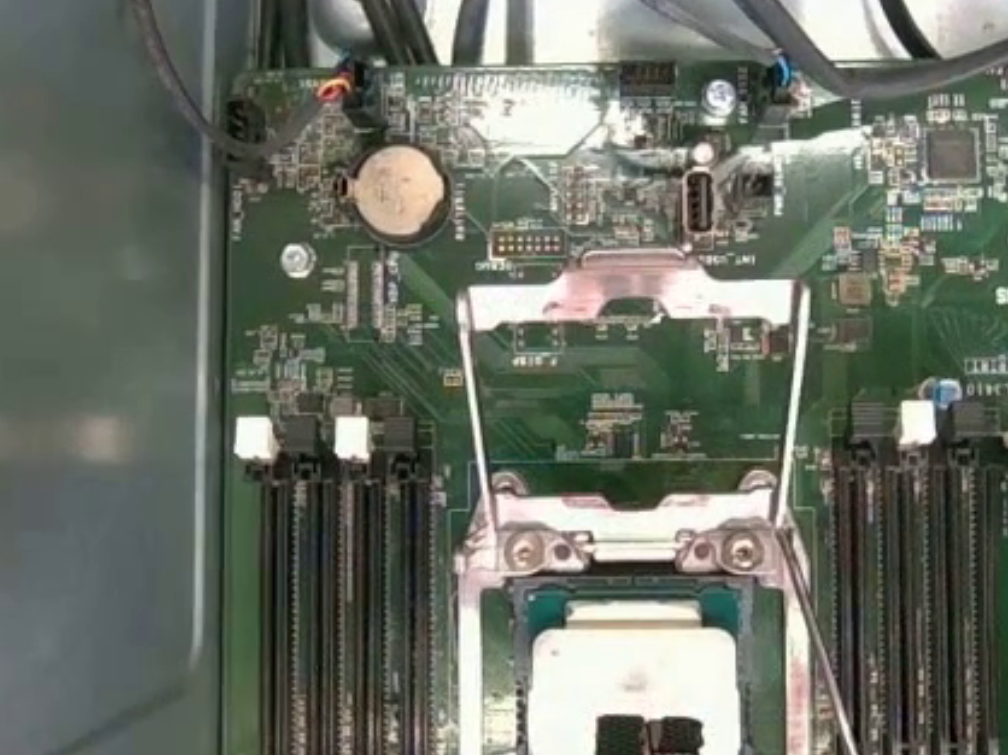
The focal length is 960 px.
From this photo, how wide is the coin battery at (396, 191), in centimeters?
2.1 centimeters
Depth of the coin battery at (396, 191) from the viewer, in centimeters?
20.8 centimeters
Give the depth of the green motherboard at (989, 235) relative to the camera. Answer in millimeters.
211 millimeters
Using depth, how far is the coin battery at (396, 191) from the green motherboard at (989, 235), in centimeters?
13.1 centimeters
